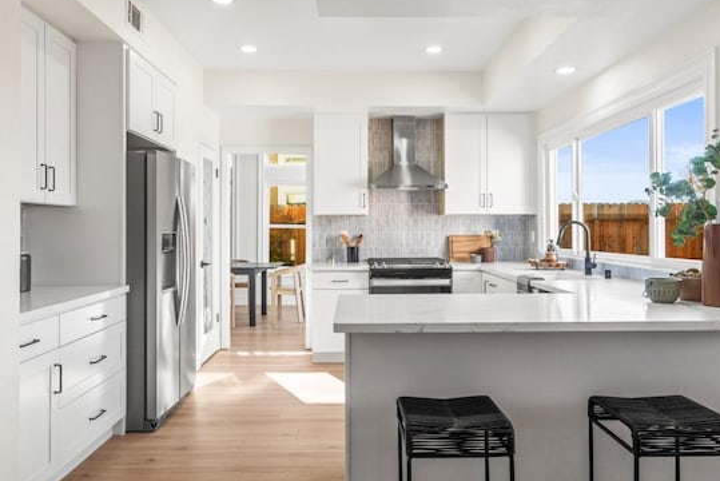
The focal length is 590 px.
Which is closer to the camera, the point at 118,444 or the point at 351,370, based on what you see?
the point at 351,370

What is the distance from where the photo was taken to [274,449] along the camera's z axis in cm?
322

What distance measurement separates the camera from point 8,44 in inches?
86.5

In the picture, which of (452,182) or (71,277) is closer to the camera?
(71,277)

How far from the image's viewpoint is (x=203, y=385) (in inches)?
178

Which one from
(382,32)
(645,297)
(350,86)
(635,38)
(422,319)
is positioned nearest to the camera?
(422,319)

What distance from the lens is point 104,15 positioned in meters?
3.08

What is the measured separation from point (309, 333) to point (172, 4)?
3249mm

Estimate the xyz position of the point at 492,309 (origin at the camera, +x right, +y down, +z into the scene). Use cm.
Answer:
(51, 26, 227)

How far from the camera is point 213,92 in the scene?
5.10 metres

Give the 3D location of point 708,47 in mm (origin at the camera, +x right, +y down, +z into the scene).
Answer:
(1674, -927, 2799)

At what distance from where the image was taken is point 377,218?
18.9 feet

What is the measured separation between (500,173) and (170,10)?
320 centimetres

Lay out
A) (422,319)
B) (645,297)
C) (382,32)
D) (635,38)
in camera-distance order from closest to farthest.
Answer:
(422,319)
(645,297)
(635,38)
(382,32)

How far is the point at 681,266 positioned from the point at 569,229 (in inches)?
68.8

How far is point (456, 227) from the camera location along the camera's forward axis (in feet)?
19.0

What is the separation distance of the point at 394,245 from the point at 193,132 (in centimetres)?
218

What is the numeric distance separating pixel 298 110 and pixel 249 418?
2.82 metres

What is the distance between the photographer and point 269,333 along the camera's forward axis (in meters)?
6.53

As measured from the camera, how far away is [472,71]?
515 cm

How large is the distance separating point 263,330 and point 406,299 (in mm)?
4369

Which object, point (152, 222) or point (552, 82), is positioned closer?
point (152, 222)

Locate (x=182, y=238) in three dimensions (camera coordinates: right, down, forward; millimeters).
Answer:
(-1155, -14, 3850)
